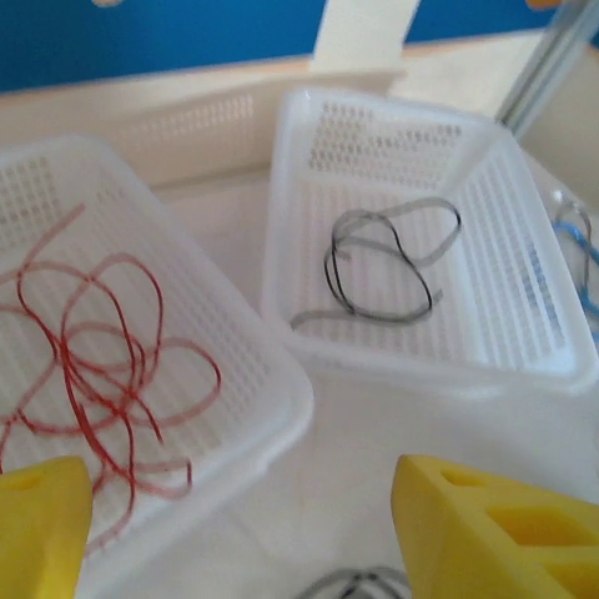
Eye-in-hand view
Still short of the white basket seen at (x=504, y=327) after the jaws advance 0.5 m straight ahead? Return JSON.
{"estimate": false}
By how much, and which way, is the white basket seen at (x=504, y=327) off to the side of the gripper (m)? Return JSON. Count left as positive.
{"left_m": -0.251}
